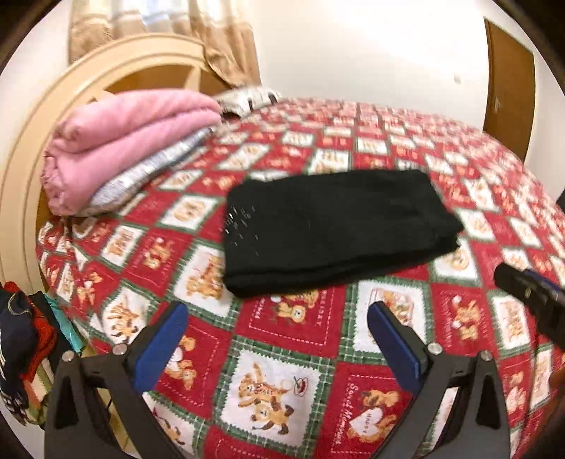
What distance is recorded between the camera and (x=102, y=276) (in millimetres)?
240

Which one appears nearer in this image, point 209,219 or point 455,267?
point 455,267

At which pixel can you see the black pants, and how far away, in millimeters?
[335,230], 223 millimeters

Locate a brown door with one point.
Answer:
(511,81)

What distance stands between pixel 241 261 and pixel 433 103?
240.8 cm

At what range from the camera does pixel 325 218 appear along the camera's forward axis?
0.236m

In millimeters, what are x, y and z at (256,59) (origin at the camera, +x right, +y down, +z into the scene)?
(-169, -1512, 1325)

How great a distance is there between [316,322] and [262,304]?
54 millimetres

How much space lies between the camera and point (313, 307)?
19.3cm

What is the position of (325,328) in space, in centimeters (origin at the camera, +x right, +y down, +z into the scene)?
(4.3, 7.8, 17.8)

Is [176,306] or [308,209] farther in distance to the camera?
[308,209]

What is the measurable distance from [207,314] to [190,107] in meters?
0.576

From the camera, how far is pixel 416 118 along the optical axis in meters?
0.821

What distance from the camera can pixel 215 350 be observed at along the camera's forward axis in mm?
176

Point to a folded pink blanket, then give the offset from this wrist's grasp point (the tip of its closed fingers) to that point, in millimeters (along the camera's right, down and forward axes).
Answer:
[123, 148], offset (-322, -229, 211)

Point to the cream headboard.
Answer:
(21, 176)

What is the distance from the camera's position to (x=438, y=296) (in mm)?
176

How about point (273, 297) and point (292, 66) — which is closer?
point (273, 297)

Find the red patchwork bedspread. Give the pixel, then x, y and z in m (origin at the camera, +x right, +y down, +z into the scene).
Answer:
(292, 353), at (0.014, 0.096, 0.167)

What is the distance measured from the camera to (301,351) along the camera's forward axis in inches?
6.59

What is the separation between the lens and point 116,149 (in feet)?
1.069

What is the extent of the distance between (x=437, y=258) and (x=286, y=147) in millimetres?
409

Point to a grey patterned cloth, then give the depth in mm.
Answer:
(152, 173), 412 mm
